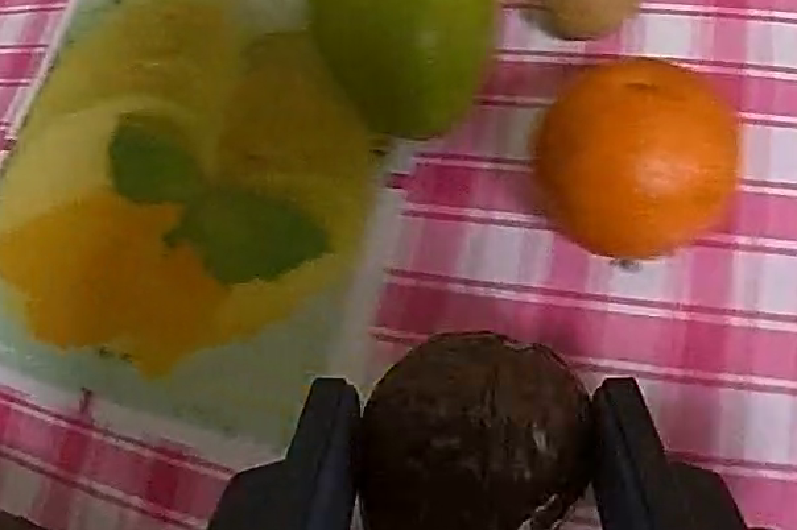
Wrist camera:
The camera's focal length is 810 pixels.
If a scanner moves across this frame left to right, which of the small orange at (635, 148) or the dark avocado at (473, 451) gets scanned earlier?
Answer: the dark avocado
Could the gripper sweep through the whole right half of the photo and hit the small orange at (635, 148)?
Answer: yes
